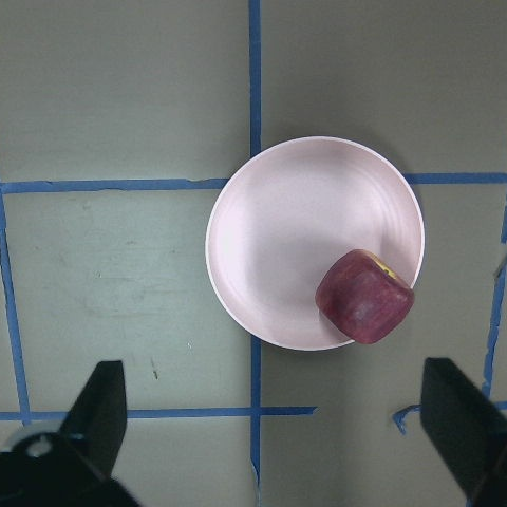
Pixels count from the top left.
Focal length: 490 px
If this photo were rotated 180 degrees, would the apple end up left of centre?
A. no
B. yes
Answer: B
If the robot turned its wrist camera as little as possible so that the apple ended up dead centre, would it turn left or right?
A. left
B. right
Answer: B
